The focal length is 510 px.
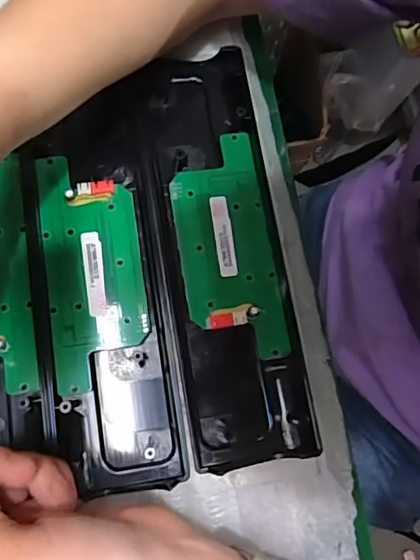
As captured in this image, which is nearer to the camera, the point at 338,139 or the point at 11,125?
the point at 11,125

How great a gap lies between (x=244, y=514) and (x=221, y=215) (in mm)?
169

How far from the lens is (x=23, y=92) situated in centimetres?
19.2

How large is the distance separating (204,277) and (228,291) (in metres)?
0.016

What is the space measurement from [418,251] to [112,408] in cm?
20.0

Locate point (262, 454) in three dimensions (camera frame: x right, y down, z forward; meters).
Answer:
(0.029, 0.096, 0.282)

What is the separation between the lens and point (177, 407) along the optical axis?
286 millimetres

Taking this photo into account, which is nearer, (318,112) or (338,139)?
(318,112)

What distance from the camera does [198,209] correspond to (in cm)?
30.1

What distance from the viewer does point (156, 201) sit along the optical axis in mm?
310

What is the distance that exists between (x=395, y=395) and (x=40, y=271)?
0.294 m

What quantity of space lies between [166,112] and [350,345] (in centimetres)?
24.5

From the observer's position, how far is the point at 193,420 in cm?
28.6

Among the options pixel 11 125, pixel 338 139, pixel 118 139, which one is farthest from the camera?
pixel 338 139

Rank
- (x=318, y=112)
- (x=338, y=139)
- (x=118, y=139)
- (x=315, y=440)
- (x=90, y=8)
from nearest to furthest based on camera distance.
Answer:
(x=90, y=8) → (x=315, y=440) → (x=118, y=139) → (x=318, y=112) → (x=338, y=139)

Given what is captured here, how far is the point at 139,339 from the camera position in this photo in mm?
286

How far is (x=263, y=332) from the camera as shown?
0.956ft

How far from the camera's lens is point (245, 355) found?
292mm

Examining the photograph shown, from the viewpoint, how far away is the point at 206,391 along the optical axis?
0.289 meters

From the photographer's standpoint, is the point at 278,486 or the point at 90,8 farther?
the point at 278,486

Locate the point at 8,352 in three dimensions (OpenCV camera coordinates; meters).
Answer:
(-0.110, 0.040, 0.274)

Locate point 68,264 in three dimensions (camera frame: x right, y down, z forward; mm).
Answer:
(-82, -9, 288)

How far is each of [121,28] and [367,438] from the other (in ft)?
1.210
